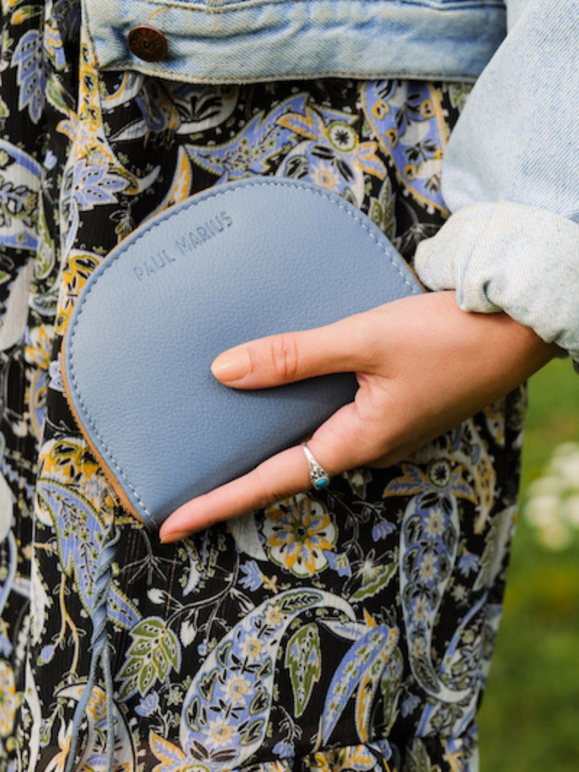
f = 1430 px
Operator: Edge to edge, how wide is the blue leather wallet at (211, 313)?
Robot: Approximately 14.2 cm.
